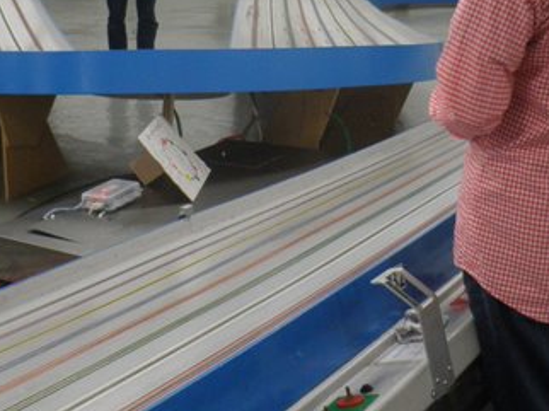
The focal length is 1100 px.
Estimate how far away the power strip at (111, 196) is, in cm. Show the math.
Edges: (82, 208), (139, 183)
True size: about 24.4 cm
Size in the image = sqrt((139 - 82)^2 + (208 - 183)^2) = 62 px
Distance from the camera = focal length * true size / size in the image = 1100 * 24.4 / 62 = 432.9 cm
